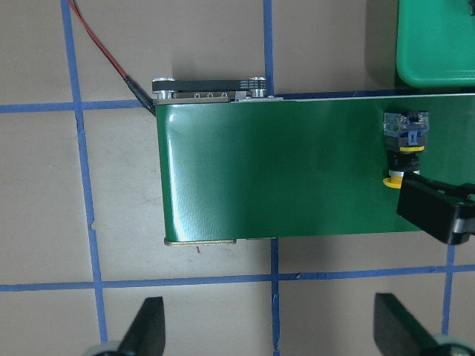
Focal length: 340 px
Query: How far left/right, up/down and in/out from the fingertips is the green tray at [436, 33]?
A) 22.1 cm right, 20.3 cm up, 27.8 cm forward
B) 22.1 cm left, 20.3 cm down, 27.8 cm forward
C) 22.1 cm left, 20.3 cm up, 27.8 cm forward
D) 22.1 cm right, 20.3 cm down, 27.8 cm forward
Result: A
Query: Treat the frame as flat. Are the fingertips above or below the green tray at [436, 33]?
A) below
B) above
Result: A
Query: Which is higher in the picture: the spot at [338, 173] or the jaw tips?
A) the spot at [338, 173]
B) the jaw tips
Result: A
